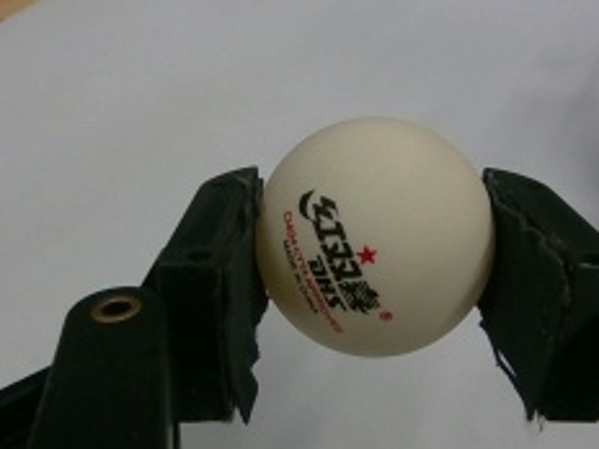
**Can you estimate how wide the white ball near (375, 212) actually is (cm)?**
3.3

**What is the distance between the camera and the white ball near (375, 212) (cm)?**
7.0

